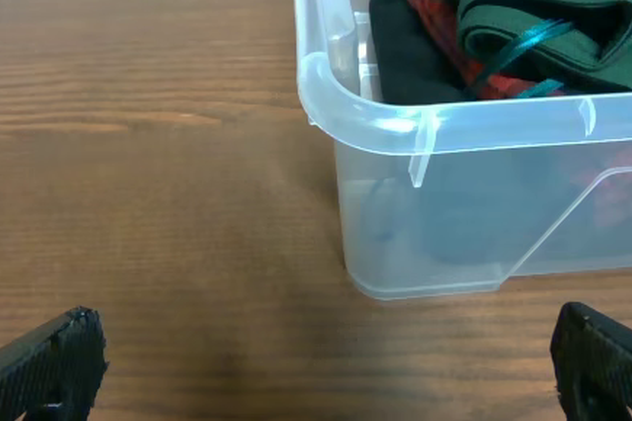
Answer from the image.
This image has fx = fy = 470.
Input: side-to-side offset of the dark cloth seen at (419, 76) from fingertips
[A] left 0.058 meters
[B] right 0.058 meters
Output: [B] right 0.058 meters
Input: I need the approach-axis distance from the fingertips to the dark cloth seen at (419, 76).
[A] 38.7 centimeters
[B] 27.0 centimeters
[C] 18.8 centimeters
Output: [C] 18.8 centimeters
